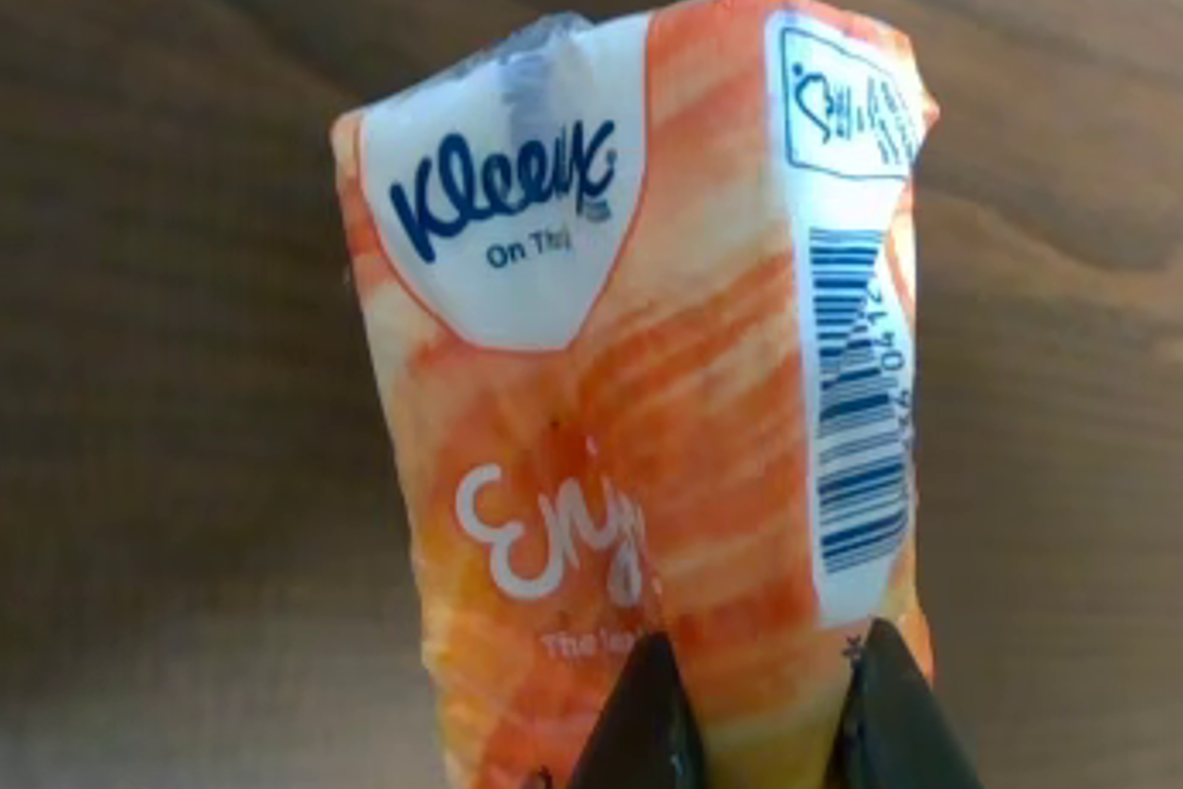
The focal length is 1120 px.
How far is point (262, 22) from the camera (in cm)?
12.3
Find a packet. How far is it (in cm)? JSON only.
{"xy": [625, 193], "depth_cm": 8.5}
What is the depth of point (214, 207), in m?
0.12
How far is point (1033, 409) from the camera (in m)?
0.20
